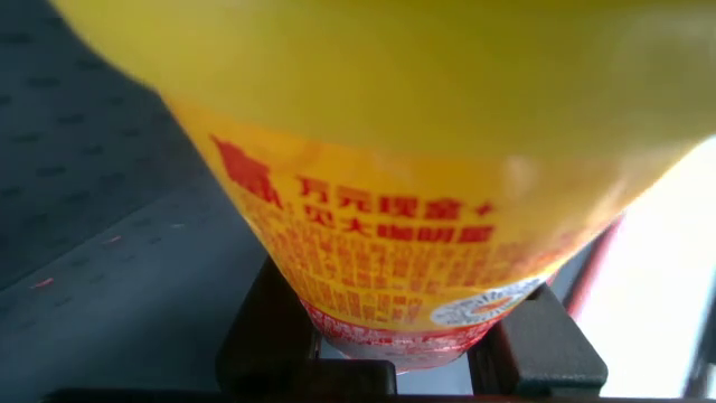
[request] Along the viewing direction, how far away is the point at 203,177 in centimetres? No need to be exact. Tell me briefly.
[reply] Around 32 cm.
[request] Work out how far the point at 141,330 is from the camera's viewpoint. Measure in centimetres. No need to be exact. Tell me briefly.
[reply] 31 cm.
[request] distance between the point at 203,177 and the point at 576,282 in centimetres? No need to be exact. Tell me briefly.
[reply] About 34 cm apart.
[request] Could you estimate how far the point at 190,158 is from the camera in centimetres? No need to be exact. Tell me briefly.
[reply] Depth: 30 cm.
[request] From where this photo was taken, how far away is the point at 245,259 in centimetres? No need to be exact. Tell me briefly.
[reply] Roughly 36 cm.
[request] Estimate how far from the lens the point at 114,353 is. Measure in centimetres. No need to be exact. Answer in a sentence.
[reply] The depth is 30 cm.
[request] Checking: how far is the point at 118,339 from my camera right now in centimetres? No need to be exact. Tell me briefly.
[reply] Depth: 30 cm.
